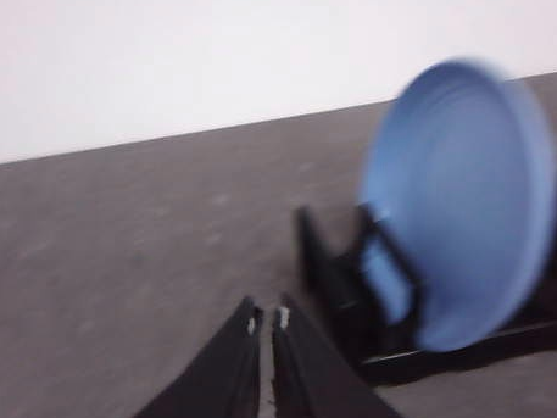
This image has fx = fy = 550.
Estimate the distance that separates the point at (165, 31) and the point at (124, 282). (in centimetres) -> 34.8 centimetres
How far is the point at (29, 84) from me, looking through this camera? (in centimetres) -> 68.7 centimetres
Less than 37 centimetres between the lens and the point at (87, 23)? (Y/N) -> N
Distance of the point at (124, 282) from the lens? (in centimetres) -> 50.0 centimetres
